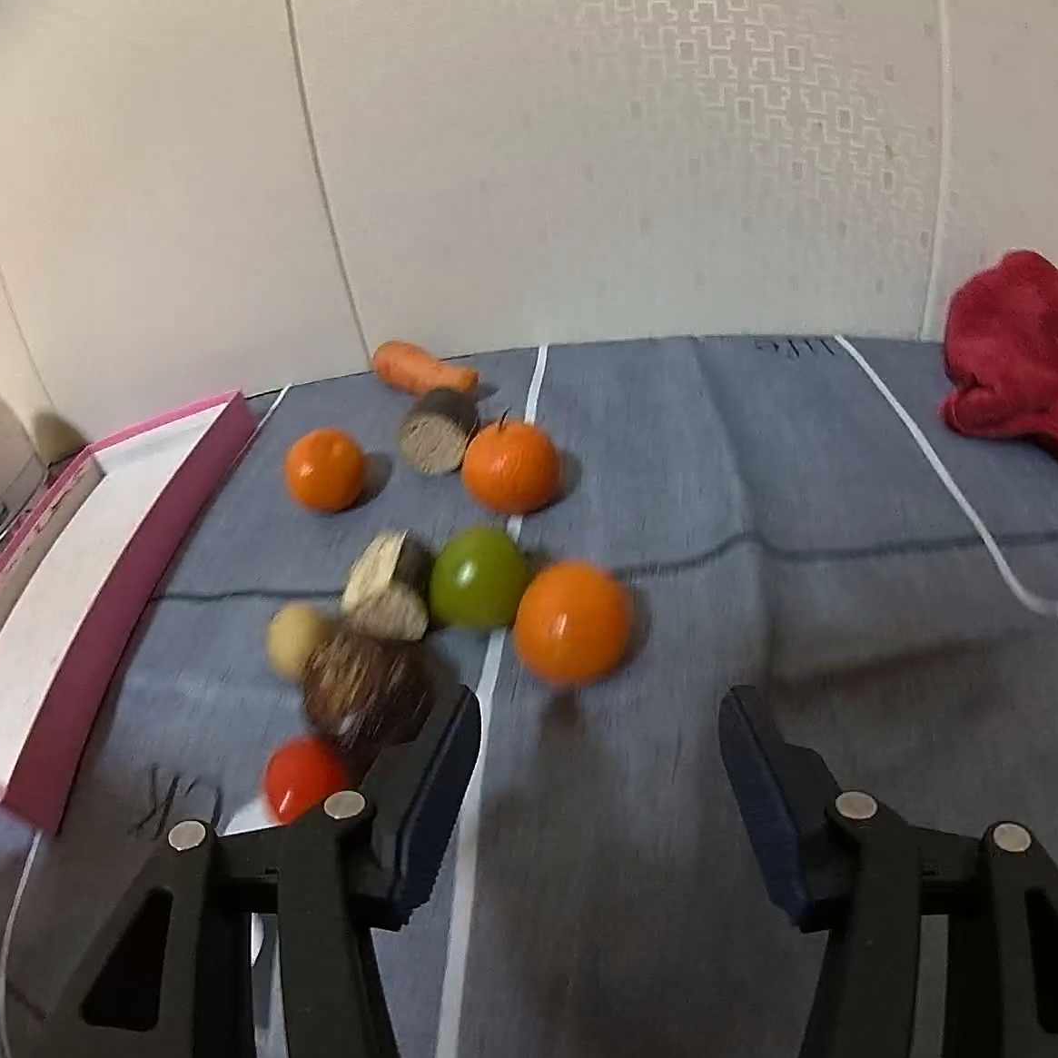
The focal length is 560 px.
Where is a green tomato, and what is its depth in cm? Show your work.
Pixel: (481, 574)
Edges: (471, 627), (489, 527)
Apparent size = sqrt((489 - 471)^2 + (627 - 527)^2) = 102 px
Physical size: about 3.2 cm
Distance = focal length * physical size / apparent size = 560 * 3.2 / 102 = 17.6 cm
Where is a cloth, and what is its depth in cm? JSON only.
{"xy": [789, 546], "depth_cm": 19.8}
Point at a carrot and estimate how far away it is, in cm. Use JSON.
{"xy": [400, 365], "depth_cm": 31.4}
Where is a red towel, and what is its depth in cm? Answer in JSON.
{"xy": [1036, 365], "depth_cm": 23.2}
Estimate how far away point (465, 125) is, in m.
0.25
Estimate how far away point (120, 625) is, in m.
0.19
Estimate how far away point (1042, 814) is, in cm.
10.6
